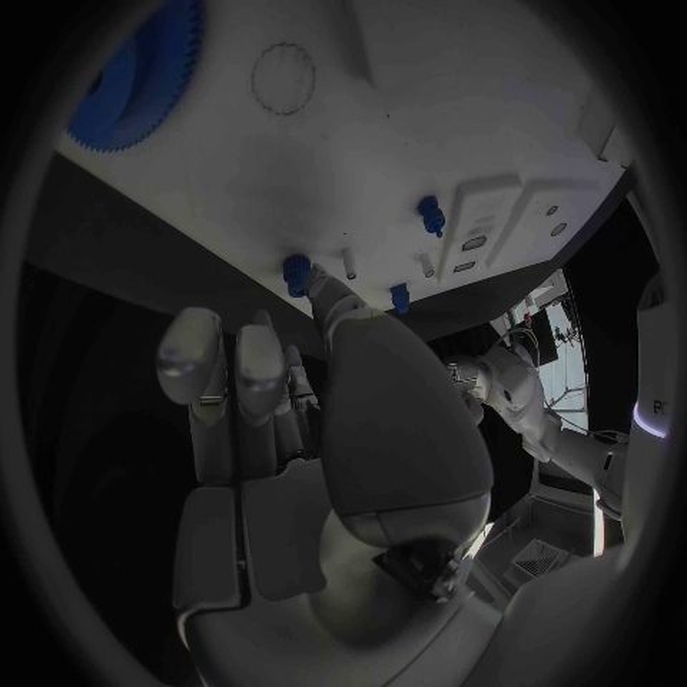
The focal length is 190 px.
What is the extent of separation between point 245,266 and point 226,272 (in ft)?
0.05

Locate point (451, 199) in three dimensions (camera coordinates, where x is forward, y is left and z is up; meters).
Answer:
(0.103, -0.076, 0.077)

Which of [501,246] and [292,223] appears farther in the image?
[501,246]

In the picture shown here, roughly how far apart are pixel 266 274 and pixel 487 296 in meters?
0.38

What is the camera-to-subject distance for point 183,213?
0.07 meters

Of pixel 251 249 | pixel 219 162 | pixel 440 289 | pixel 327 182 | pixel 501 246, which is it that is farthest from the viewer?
pixel 440 289

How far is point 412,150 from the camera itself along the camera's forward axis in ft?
0.24

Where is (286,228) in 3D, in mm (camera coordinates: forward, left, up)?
(108, 31, 56)

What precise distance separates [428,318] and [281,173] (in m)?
0.35

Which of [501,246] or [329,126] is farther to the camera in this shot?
[501,246]

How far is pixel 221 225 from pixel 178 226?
0.03 meters

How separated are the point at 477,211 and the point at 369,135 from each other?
0.09m

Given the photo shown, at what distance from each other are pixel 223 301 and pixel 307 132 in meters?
0.14

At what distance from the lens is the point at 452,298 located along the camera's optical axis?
0.917 feet

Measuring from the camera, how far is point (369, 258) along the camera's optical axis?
15.4cm

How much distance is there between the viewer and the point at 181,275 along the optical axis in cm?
11.4

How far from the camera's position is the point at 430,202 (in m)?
0.10

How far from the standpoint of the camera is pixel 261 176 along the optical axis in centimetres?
7.4

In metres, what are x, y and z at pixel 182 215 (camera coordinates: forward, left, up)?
(0.074, 0.083, 0.055)

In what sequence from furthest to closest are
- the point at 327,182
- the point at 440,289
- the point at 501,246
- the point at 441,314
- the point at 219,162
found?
the point at 441,314
the point at 440,289
the point at 501,246
the point at 327,182
the point at 219,162

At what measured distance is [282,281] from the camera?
0.510ft

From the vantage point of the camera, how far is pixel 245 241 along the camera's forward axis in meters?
0.11

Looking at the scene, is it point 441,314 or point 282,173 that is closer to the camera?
point 282,173
